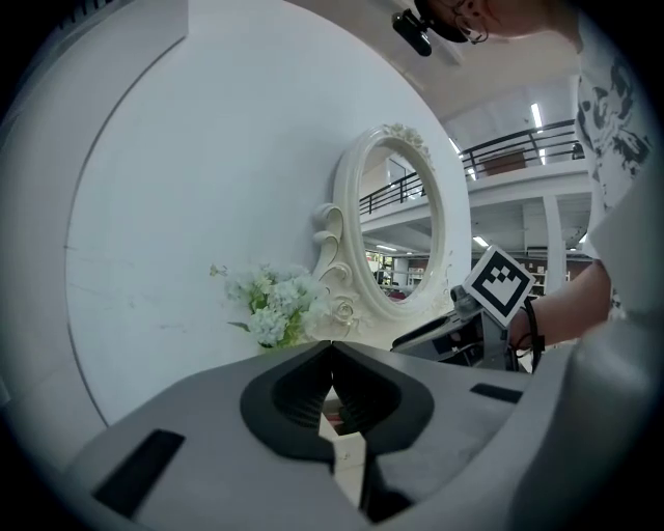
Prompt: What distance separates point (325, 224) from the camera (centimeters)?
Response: I'd estimate 33.9 centimeters.

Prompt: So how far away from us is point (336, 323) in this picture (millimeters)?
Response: Maybe 335 millimeters.

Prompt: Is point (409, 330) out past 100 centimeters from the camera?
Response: No

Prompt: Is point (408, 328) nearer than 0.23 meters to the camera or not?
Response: No

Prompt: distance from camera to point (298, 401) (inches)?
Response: Its depth is about 2.7 inches.

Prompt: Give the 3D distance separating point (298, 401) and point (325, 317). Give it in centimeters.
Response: About 27.0 centimeters apart.

